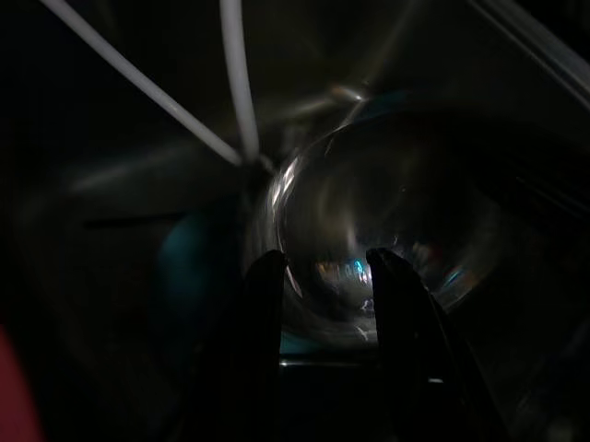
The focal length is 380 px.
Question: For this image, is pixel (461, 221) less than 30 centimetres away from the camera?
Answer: Yes

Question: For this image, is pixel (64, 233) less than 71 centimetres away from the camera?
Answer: Yes

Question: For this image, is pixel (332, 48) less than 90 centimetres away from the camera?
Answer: Yes

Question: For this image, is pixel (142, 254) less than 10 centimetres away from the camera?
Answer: No

